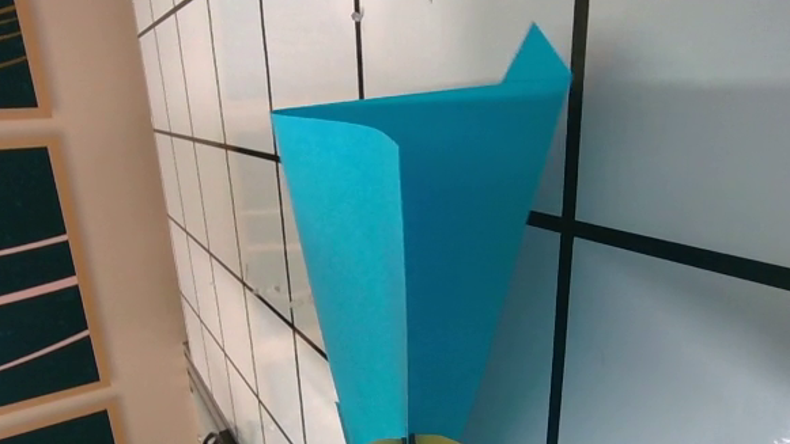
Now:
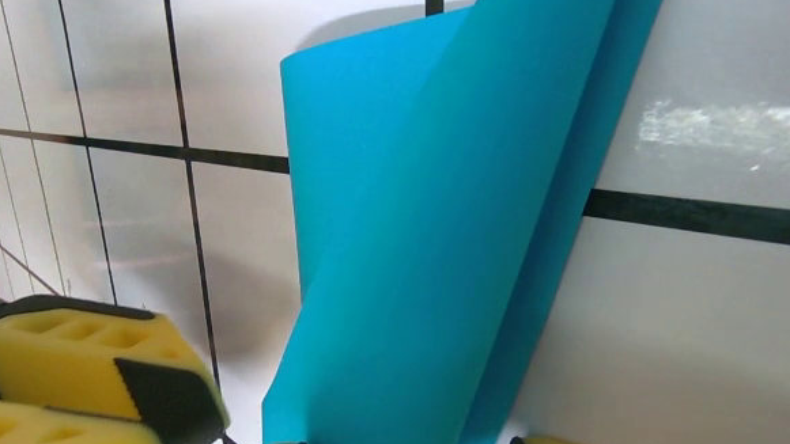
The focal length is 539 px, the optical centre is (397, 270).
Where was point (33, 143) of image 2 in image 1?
[226, 148]
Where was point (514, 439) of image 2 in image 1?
on the gripper
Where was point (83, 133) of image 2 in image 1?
[273, 146]
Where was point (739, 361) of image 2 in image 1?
[783, 368]
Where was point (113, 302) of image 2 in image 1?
[286, 281]
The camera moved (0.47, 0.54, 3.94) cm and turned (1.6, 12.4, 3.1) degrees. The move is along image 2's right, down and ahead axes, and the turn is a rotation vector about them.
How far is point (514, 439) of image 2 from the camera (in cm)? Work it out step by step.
Match in image 1: it moves with the camera, so can't triangulate
Depth by eye ≈ 9.2 cm
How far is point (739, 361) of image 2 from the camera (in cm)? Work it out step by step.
Match in image 1: (783, 368)
Lens distortion: small
Corrected for the turn = (783, 368) rotated by (-1.6, -12.4, -3.1) degrees = (634, 356)
Shift in x = 634 - 739 = -105 px
Pixels from centre = 634 - 397 = 237 px
Depth = (focal length · move right - pixels from centre · move ahead) / shift = (539 · 0.47 - 237 · 3.94) / (-105) = (253.33 - 933.78) / (-105) = -680.45 / (-105) = 6.5 cm
